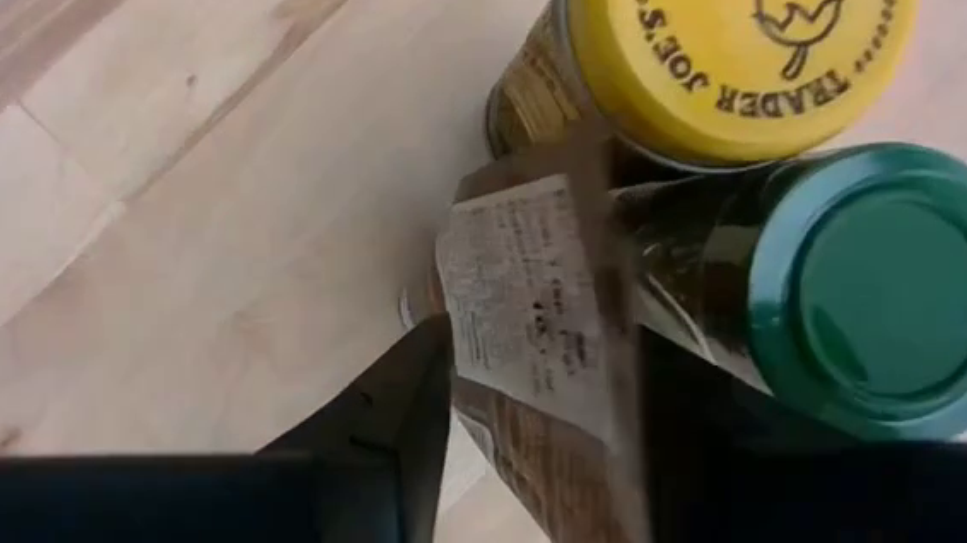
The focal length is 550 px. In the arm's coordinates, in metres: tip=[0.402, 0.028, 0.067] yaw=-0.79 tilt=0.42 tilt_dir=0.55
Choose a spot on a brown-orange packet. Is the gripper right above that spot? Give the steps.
Brown-orange packet: pixel (535, 304)
Where the gripper would land: (512, 332)
Gap right in the image ≈ 0.000 m
Gap up in the image ≈ 0.007 m
Image right, in the arm's axes = (cos(yaw), sin(yaw)) = (cos(-0.79), sin(-0.79)) = (0.704, -0.710)
Image up, in the arm's axes = (-sin(yaw), cos(yaw)) = (0.710, 0.704)
Move = gap right * image right + gap up * image up = 0.000 * (0.704, -0.710) + 0.007 * (0.710, 0.704) = (0.005, 0.005) m
Goal = tip + move = (0.402, 0.028) + (0.005, 0.005) = (0.407, 0.033) m
Distance to move = sqrt(0.005^2 + 0.005^2) = 0.007 m
Lined up (within 0.02 m)? 0.007 < 0.02, so yes
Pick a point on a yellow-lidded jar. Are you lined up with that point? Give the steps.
Yellow-lidded jar: pixel (732, 31)
Where the gripper would land: (512, 332)
Gap right in the image ≈ 0.022 m
Gap up in the image ≈ 0.045 m
Image right, in the arm's axes = (cos(yaw), sin(yaw)) = (cos(-0.79), sin(-0.79)) = (0.704, -0.710)
Image up, in the arm's axes = (-sin(yaw), cos(yaw)) = (0.710, 0.704)
Move = gap right * image right + gap up * image up = 0.022 * (0.704, -0.710) + 0.045 * (0.710, 0.704) = (0.047, 0.016) m
Goal = tip + move = (0.402, 0.028) + (0.047, 0.016) = (0.449, 0.044) m
Distance to move = sqrt(0.047^2 + 0.016^2) = 0.050 m
Lined up (within 0.02 m)? 0.050 >= 0.02, so no
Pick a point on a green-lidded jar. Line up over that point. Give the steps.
Green-lidded jar: pixel (877, 277)
Where the gripper would land: (512, 332)
Gap right in the image ≈ 0.044 m
Gap up in the image ≈ 0.012 m
Image right, in the arm's axes = (cos(yaw), sin(yaw)) = (cos(-0.79), sin(-0.79)) = (0.704, -0.710)
Image up, in the arm's axes = (-sin(yaw), cos(yaw)) = (0.710, 0.704)
Move = gap right * image right + gap up * image up = 0.044 * (0.704, -0.710) + 0.012 * (0.710, 0.704) = (0.039, -0.023) m
Goal = tip + move = (0.402, 0.028) + (0.039, -0.023) = (0.441, 0.005) m
Distance to move = sqrt(0.039^2 + (-0.023)^2) = 0.045 m
Lined up to begin with (within 0.02 m)? 0.045 >= 0.02, so no
